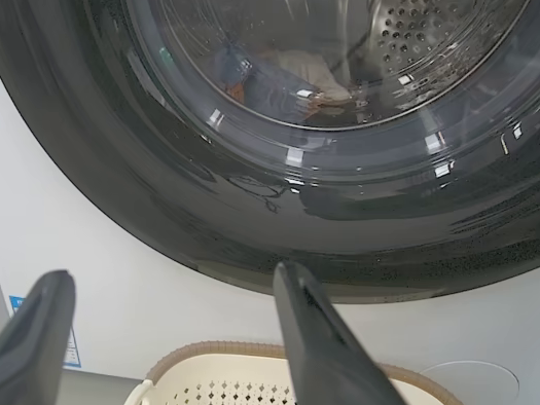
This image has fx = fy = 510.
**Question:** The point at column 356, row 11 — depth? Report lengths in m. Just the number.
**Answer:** 0.330

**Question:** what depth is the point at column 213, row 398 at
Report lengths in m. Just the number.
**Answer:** 0.480

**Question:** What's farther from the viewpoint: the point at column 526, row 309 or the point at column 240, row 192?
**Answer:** point at column 526, row 309

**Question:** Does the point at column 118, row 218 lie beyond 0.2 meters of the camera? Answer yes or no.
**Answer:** Yes.

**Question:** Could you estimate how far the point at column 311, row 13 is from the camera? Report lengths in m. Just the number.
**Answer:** 0.332

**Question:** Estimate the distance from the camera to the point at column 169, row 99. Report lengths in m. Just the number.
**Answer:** 0.348

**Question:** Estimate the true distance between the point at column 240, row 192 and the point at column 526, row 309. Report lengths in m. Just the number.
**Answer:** 0.261

